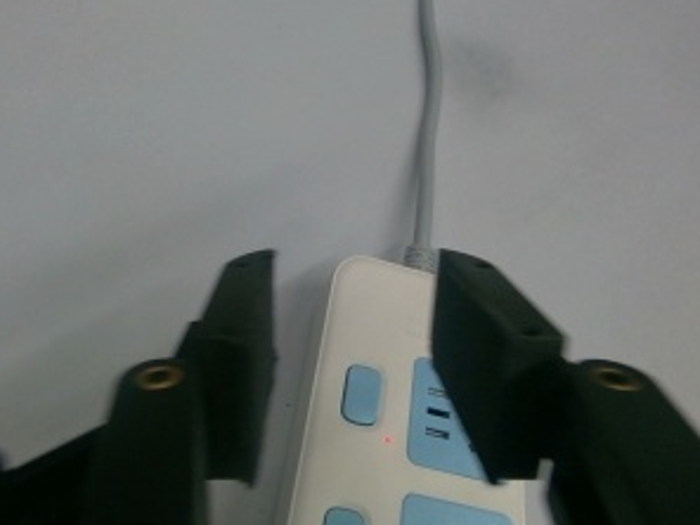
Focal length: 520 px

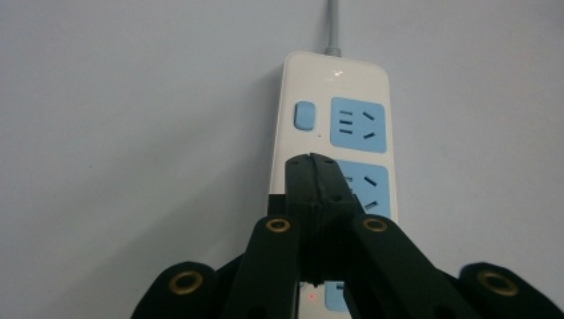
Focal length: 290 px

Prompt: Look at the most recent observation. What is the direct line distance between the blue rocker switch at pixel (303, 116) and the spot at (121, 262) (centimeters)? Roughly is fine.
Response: ~13 cm

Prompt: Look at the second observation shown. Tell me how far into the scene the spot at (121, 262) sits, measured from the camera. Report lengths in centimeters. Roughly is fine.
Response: ~16 cm

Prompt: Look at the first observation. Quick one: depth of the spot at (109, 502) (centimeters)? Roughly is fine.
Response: ~5 cm

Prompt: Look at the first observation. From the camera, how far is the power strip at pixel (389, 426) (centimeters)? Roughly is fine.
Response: ~16 cm

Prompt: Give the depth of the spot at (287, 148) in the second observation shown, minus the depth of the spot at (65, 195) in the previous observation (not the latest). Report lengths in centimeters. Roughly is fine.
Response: -3 cm

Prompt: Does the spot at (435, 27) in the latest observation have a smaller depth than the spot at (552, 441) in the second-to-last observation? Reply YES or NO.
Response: NO

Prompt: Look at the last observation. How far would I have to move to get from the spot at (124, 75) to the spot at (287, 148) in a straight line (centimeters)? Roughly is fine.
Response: ~13 cm

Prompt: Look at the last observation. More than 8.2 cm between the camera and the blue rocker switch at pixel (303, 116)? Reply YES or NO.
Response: YES

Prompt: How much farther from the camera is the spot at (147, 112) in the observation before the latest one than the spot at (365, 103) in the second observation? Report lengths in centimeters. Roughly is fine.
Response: 4 cm

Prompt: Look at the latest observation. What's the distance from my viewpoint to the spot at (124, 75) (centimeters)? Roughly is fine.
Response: ~20 cm

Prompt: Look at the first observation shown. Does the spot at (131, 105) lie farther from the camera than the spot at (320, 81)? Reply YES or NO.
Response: NO

